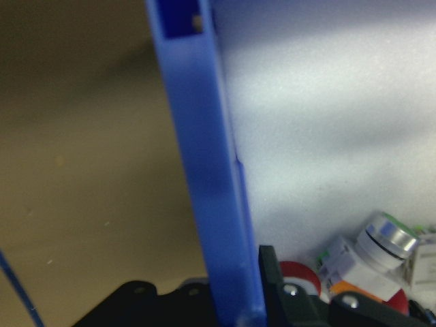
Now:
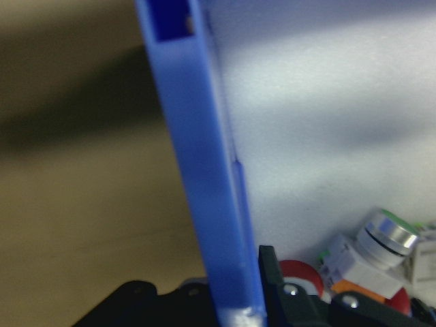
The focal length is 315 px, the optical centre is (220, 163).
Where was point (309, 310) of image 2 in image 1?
on the gripper
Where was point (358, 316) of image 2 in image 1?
on the gripper
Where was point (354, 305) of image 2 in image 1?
on the gripper
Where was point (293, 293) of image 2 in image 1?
on the gripper
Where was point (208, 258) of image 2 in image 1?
on the gripper
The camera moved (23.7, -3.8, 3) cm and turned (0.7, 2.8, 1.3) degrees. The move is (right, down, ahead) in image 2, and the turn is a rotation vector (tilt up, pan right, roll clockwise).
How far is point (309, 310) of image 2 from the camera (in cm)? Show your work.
Same point in image 1: it moves with the camera, so can't triangulate
Estimated depth ≈ 9.8 cm
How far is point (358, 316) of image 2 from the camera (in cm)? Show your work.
Same point in image 1: it moves with the camera, so can't triangulate
Estimated depth ≈ 9.7 cm
